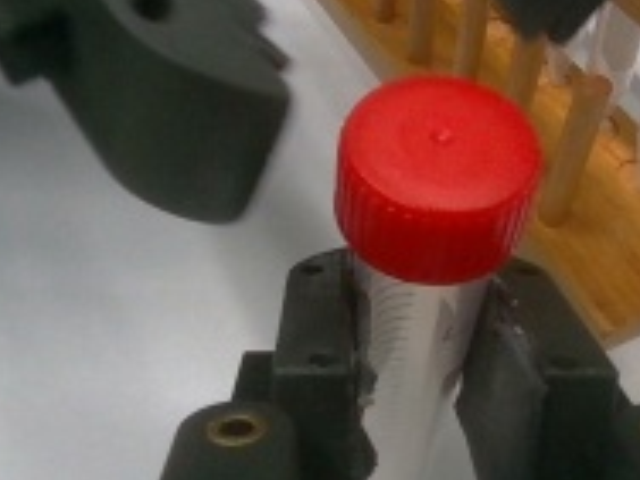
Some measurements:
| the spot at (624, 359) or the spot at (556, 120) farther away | the spot at (556, 120) |
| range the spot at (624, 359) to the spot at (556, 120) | 4 inches |
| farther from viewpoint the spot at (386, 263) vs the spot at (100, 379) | the spot at (100, 379) |
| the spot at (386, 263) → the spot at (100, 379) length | 7 inches |
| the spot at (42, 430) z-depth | 9 inches |
